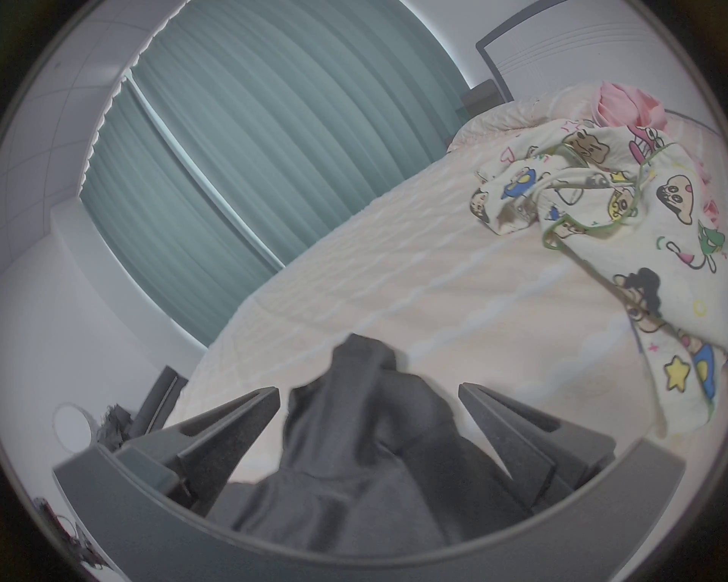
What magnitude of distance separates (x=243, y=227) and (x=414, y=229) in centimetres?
133.1

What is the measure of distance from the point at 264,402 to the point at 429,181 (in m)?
0.683

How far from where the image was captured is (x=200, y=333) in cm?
180.5

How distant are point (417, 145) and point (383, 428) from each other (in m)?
1.402

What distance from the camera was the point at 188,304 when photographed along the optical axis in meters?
1.591

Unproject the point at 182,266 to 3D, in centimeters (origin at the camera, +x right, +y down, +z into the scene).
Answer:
(-162.9, -22.4, 137.1)

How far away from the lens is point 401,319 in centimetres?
21.4

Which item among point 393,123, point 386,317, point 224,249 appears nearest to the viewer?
point 386,317

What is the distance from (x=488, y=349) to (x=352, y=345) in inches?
4.91

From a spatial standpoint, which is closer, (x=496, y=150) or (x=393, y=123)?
(x=496, y=150)

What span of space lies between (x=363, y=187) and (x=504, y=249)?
3.836 feet

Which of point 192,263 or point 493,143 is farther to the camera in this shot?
point 192,263

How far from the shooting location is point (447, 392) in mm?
126

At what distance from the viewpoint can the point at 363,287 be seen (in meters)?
0.323

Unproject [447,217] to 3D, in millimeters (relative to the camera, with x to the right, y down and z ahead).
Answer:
(151, -131, 320)

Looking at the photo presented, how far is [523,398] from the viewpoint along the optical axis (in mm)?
90

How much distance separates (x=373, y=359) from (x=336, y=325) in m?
0.133

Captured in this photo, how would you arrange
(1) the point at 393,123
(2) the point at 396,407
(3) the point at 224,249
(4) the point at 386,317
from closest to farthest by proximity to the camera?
(2) the point at 396,407 < (4) the point at 386,317 < (1) the point at 393,123 < (3) the point at 224,249

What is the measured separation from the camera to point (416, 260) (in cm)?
28.4

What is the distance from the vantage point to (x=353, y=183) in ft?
3.780

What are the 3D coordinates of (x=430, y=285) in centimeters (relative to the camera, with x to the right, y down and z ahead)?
(8.0, -0.7, 22.5)

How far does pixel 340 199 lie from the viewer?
1205mm

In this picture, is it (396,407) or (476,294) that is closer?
(396,407)
